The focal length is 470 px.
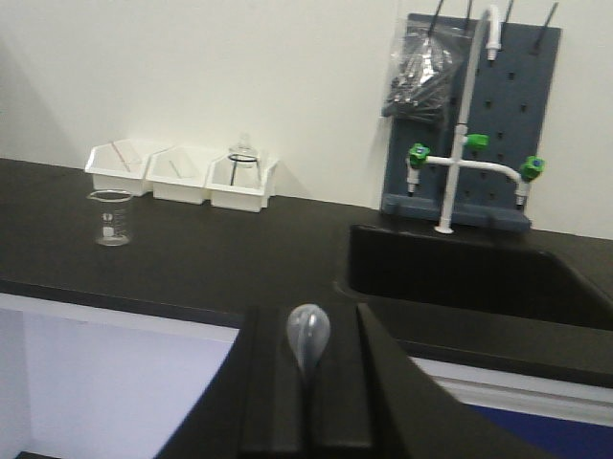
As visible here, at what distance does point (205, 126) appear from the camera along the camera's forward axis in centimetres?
142.6

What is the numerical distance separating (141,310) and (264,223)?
0.472 metres

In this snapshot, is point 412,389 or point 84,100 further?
point 84,100

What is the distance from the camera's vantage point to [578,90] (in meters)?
1.302

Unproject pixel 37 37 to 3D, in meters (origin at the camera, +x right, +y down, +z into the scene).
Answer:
(-0.792, -0.526, 1.404)

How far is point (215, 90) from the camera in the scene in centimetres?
139.4

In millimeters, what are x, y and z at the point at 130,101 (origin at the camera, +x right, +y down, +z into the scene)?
(-528, -343, 1429)

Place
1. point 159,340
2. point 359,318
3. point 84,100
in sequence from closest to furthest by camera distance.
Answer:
point 359,318 → point 159,340 → point 84,100

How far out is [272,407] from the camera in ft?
0.274

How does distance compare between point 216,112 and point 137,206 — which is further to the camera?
point 216,112

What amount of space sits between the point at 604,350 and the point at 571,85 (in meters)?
0.830

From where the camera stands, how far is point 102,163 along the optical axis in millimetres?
1299

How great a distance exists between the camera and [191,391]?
122.8 centimetres

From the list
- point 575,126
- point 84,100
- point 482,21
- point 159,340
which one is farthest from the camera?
point 84,100

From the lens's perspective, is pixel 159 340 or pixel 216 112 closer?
pixel 159 340

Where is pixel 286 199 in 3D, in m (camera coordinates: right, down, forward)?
(-0.059, -0.048, 1.409)

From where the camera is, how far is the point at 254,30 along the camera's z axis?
1337mm

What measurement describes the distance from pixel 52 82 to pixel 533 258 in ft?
4.764

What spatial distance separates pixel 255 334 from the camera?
10.5cm

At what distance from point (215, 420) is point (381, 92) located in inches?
52.99

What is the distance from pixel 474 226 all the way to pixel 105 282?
95.8 cm

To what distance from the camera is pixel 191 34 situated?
4.454 ft

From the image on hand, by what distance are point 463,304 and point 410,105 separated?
1.787ft
